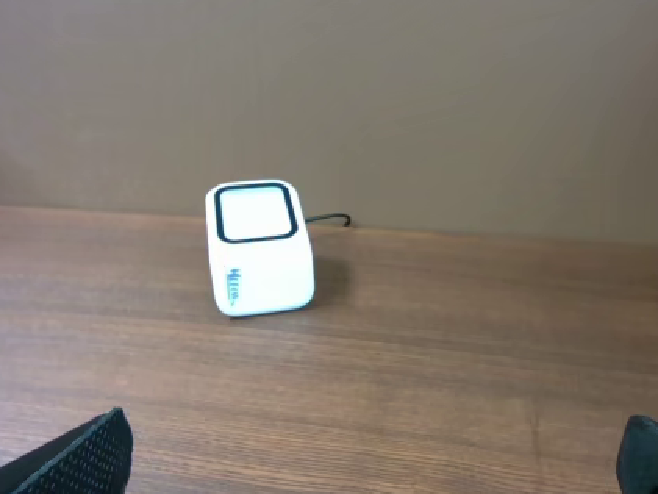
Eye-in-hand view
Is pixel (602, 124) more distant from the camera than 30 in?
no
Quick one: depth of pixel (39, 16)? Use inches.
around 24.1 in
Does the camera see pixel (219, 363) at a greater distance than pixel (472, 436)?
yes
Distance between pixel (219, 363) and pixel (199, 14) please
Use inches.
around 15.1 in
